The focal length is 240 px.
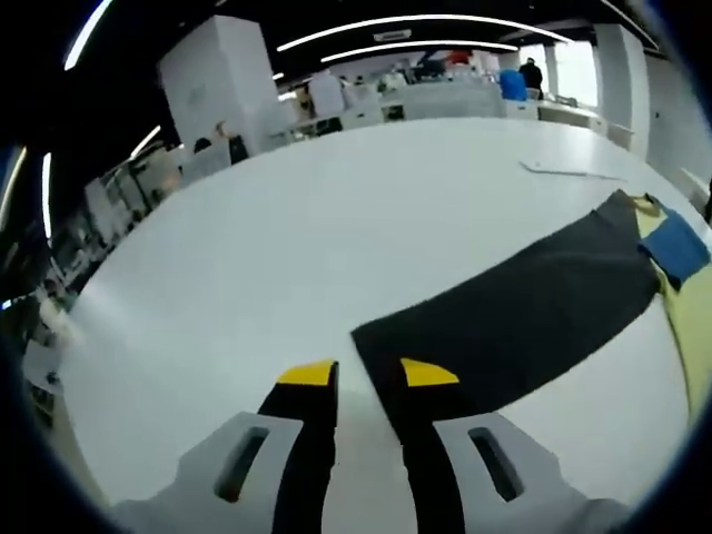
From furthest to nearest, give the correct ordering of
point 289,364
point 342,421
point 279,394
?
point 289,364 → point 342,421 → point 279,394

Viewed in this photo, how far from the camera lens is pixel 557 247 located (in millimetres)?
174

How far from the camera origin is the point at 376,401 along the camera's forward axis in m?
0.141

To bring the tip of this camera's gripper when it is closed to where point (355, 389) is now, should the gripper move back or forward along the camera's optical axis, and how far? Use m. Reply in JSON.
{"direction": "forward", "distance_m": 0.025}

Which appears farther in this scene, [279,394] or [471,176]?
[471,176]

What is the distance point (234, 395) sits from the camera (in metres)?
0.156

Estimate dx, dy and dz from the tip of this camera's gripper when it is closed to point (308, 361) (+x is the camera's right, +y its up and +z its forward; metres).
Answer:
(-0.044, -0.028, 0.051)

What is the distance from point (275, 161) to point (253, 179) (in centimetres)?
13.6

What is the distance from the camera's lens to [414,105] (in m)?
0.878

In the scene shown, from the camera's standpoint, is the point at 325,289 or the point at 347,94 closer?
the point at 325,289

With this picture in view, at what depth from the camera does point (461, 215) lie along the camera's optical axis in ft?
0.861

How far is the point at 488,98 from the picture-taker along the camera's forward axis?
2.484ft

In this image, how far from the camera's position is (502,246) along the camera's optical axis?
210mm

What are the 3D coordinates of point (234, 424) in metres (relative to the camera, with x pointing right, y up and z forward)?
(-0.042, -0.052, 0.054)

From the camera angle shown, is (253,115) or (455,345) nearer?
(455,345)

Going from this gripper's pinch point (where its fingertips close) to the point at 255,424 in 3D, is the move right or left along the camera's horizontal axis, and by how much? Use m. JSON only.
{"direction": "left", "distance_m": 0.033}

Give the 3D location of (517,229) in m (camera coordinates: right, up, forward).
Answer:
(0.167, 0.037, 0.220)

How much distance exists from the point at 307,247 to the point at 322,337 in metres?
0.136

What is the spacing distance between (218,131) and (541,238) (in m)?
2.925

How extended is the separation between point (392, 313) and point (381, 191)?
8.74 inches

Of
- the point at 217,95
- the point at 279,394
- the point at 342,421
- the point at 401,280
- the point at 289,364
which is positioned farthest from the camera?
the point at 217,95

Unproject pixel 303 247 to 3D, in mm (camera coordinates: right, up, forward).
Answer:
(-80, 20, 294)

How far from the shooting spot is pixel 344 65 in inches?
164.87

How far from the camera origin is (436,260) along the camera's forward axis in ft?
0.722

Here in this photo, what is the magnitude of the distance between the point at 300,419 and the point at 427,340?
0.386ft

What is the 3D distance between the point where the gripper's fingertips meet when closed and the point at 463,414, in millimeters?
69

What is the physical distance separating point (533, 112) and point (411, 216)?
2.409 m
